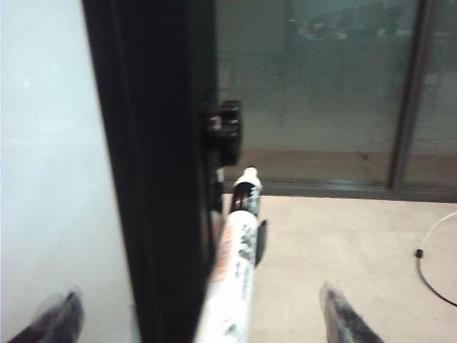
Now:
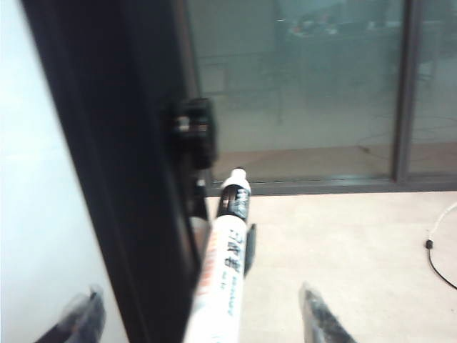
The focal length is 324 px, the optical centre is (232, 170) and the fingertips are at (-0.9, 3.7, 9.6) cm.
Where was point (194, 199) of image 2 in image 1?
[215, 193]
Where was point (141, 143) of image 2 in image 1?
[178, 139]
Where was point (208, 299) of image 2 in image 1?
[224, 286]
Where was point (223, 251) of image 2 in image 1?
[237, 243]
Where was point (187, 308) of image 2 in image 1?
[202, 294]
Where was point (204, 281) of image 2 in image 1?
[219, 269]
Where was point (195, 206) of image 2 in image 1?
[215, 200]
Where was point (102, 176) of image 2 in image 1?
[137, 166]
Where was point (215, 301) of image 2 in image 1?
[230, 288]
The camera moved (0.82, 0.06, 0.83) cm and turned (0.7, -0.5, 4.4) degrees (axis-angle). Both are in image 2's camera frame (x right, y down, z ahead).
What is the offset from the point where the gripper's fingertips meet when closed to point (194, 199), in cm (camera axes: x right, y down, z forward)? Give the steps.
Match in image 1: (215, 193)
Lens distortion: small
Corrected for the turn = (215, 193) rotated by (-0.7, 0.5, -4.4) degrees = (220, 198)
Parallax in x = 220 − 194 = 26 px
Pixels from centre = 220 − 232 = -12 px
Depth = (focal length × move right − pixels from centre × move ahead) / parallax = (324 × 0.82 − (-12) × 0.83) / 26 = (265.68 − (-9.96)) / 26 = 275.64 / 26 = 10.6 cm
Right of the camera = (x − centre x) × depth / focal length = (194 − 232) × 10.6 / 324 = -1.2 cm
Down from the camera = (y − centre y) × depth / focal length = (199 − 170) × 10.6 / 324 = 0.9 cm
From the fingertips = (right, down, depth) − fingertips = (-1.2, 0.9, 10.6) − (-0.9, 3.7, 9.6) = (-0.3, -2.8, 1.0) cm
Is that point where the fingertips would close? no
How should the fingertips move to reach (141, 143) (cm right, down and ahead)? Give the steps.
Match in image 1: (178, 139)
Lens distortion: small
Corrected for the turn = (178, 139) rotated by (-0.7, 0.5, -4.4) degrees = (179, 147)
Parallax in x = 179 − 141 = 38 px
Pixels from centre = 179 − 232 = -53 px
Depth = (focal length × move right − pixels from centre × move ahead) / parallax = (324 × 0.82 − (-53) × 0.83) / 38 = (265.68 − (-43.99)) / 38 = 309.67 / 38 = 8.1 cm
Right of the camera = (x − centre x) × depth / focal length = (141 − 232) × 8.1 / 324 = -2.3 cm
Down from the camera = (y − centre y) × depth / focal length = (143 − 170) × 8.1 / 324 = -0.7 cm
From the fingertips = (right, down, depth) − fingertips = (-2.3, -0.7, 8.1) − (-0.9, 3.7, 9.6) = (-1.4, -4.4, -1.5) cm
Is that point where the fingertips would close? no
